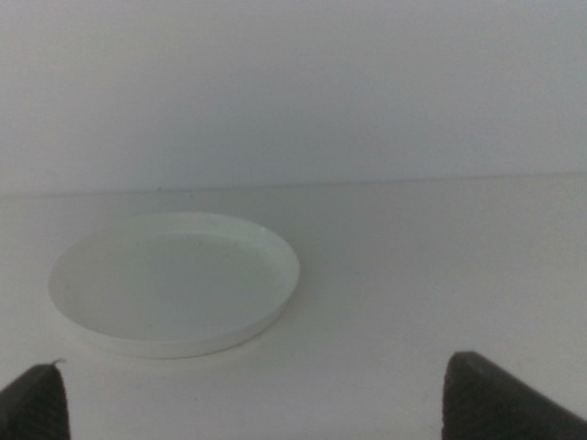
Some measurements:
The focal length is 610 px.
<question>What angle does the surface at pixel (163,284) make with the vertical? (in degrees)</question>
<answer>89</answer>
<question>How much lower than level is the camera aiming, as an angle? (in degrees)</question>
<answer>26</answer>
